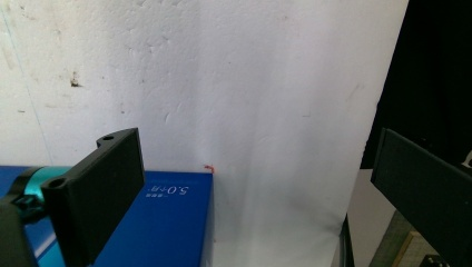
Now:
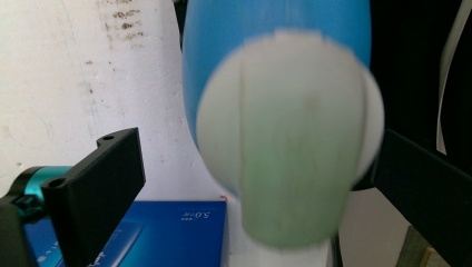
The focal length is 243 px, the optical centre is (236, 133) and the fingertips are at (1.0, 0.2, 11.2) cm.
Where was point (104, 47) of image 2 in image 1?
out of view
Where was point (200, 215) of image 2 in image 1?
[175, 190]
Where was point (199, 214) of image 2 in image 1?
[174, 189]
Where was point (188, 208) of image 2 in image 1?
[159, 181]
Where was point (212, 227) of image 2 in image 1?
[192, 207]
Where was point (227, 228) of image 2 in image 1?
[212, 209]
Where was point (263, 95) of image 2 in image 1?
out of view
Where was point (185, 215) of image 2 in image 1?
[153, 190]
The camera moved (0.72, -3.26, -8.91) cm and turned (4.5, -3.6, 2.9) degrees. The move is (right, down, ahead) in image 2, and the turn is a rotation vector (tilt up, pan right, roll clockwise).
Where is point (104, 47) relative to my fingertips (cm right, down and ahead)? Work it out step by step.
Match in image 1: out of view, so can't triangulate
Depth ≈ 26.0 cm
Right of the camera ≈ -14.3 cm
Down from the camera ≈ -9.4 cm
Offset = (right, down, depth) - fingertips = (-14.3, -9.4, 26.0) - (1.0, 0.2, 11.2) = (-15.3, -9.6, 14.8) cm
Between the fingers? no
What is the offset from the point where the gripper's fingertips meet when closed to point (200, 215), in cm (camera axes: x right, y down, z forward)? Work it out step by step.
Match in image 1: (175, 190)
Lens distortion: small
With the camera's turn undone = (175, 190) rotated by (-4.5, 3.6, -2.9) degrees = (193, 212)
Disparity in x = 193 - 200 = -7 px, too small to triangulate
Depth ≈ 29.5 cm
Right of the camera = (x - centre x) * depth / focal length = (200 - 236) * 29.5 / 243 = -4.4 cm
Down from the camera = (y - centre y) * depth / focal length = (215 - 133) * 29.5 / 243 = 10.0 cm
Offset = (right, down, depth) - fingertips = (-4.4, 10.0, 29.5) - (1.0, 0.2, 11.2) = (-5.4, 9.8, 18.3) cm
Between the fingers? no
